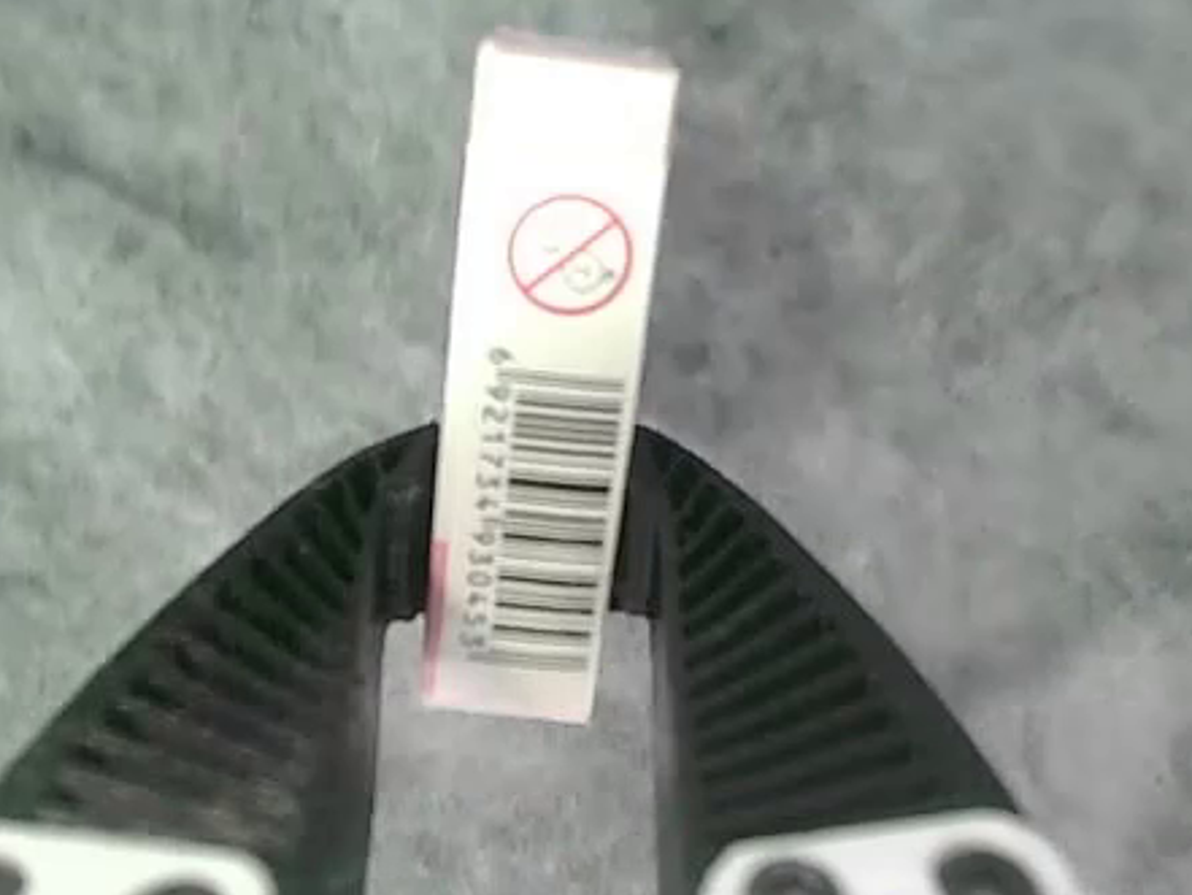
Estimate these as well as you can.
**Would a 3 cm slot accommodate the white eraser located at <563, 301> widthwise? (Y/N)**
Y

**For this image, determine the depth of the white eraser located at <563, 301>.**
roughly 10.8 cm

